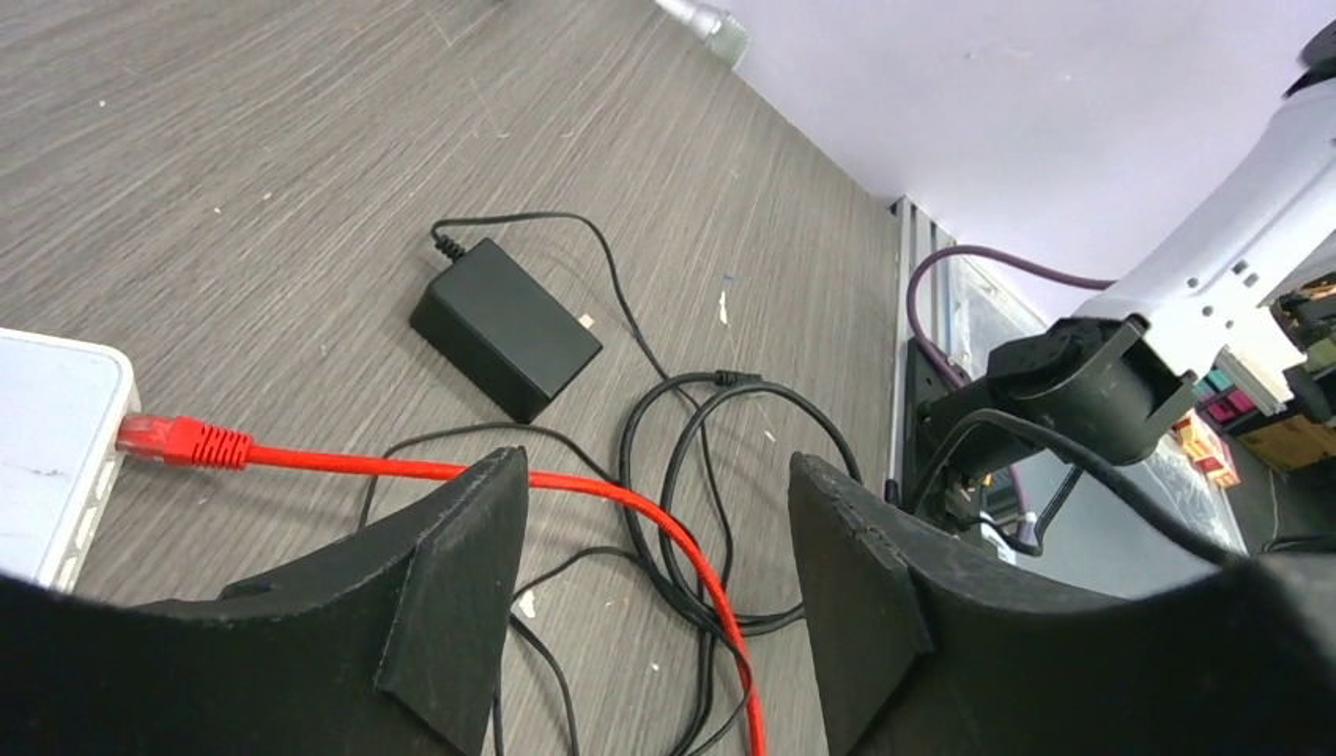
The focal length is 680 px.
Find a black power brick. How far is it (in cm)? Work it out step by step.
Pixel: (489, 315)
Edge pixels: (441, 273), (563, 389)
Span in the image = sqrt((563 - 441)^2 + (389 - 273)^2) = 168 px
True span ≈ 7.0 cm
Distance from the camera = focal length * true span / span in the image = 680 * 7.0 / 168 = 28.3 cm
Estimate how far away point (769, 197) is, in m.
0.541
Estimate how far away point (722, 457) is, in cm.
37.2
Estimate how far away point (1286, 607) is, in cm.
3.4
